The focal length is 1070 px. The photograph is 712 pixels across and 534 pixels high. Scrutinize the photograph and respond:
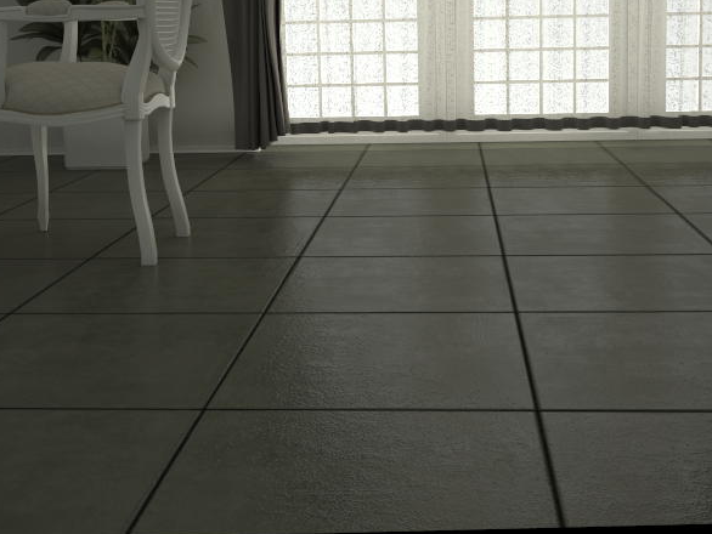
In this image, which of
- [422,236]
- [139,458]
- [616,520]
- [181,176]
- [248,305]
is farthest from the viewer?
[181,176]

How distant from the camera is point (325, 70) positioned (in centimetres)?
540

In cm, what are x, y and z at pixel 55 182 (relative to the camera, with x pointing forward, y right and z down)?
(465, -130, -37)

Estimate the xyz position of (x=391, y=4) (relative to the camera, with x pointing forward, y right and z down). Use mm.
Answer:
(5284, 179, -1318)

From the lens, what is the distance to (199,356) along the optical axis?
2243 mm

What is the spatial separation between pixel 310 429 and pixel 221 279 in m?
1.09

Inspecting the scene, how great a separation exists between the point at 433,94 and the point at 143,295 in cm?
290

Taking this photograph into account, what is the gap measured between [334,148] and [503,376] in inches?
142

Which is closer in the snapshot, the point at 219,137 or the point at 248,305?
the point at 248,305

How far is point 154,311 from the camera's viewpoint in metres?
2.59

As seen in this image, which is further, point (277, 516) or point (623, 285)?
point (623, 285)

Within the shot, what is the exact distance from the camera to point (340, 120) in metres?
5.41

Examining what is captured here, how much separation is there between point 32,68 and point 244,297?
969 millimetres

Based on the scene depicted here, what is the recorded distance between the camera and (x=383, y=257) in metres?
3.07

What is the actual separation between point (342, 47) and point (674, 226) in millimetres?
2419

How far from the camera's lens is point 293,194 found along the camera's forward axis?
4.17 meters

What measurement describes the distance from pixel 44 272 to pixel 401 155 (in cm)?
252

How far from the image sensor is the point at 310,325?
7.98 ft

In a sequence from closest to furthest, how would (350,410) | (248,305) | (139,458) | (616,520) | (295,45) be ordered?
1. (616,520)
2. (139,458)
3. (350,410)
4. (248,305)
5. (295,45)

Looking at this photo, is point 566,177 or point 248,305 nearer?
point 248,305

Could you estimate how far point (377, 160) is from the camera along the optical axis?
507cm

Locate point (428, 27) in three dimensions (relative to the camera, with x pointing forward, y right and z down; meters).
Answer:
(5.23, 0.36, -1.19)

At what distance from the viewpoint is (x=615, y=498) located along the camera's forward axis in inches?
61.5
